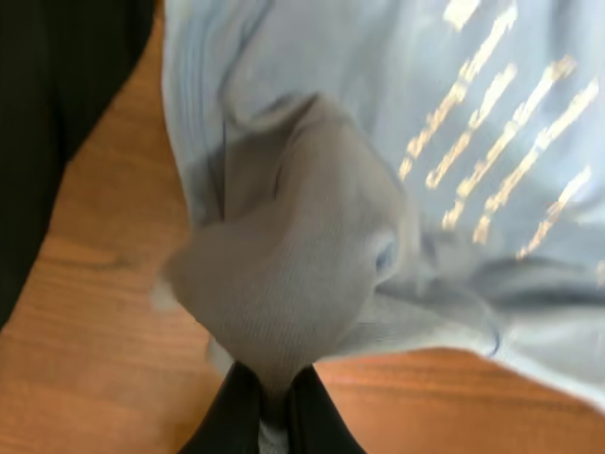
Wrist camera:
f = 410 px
[INFO] the point at (14, 29) z distance from camera: 190 mm
[INFO] farther target (the point at (226, 400), the point at (170, 107)): the point at (170, 107)
[INFO] distance camera to the point at (91, 231): 246 mm
[INFO] camera depth of the point at (474, 37): 217 mm
[INFO] the point at (490, 114) depth (from camera): 232 mm
[INFO] real distance the point at (421, 389) to the point at (91, 231): 249 mm
